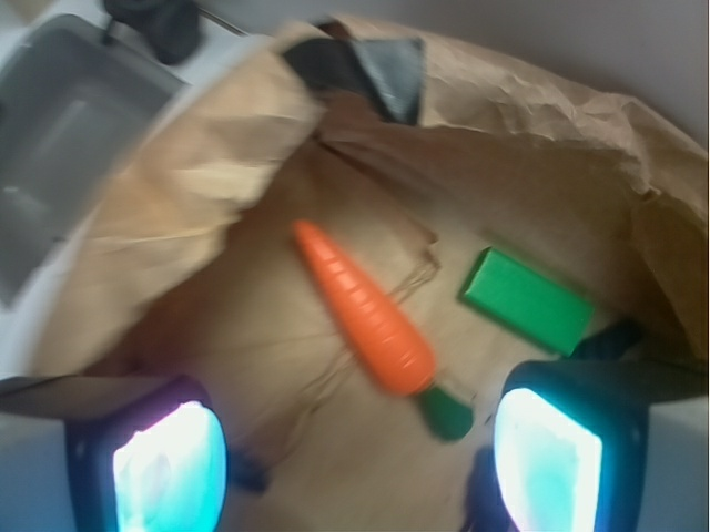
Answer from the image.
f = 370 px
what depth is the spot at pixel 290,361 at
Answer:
18.6 centimetres
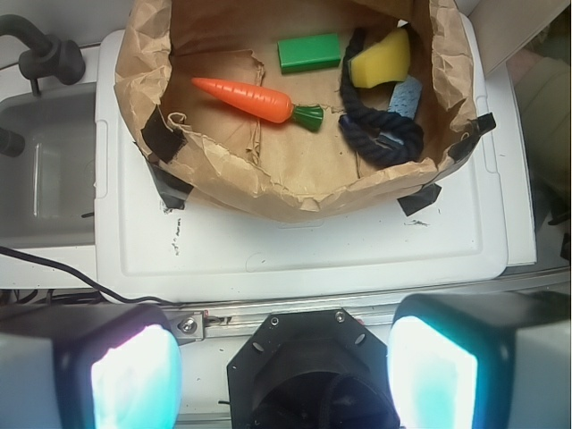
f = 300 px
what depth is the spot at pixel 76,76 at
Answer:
32.2 centimetres
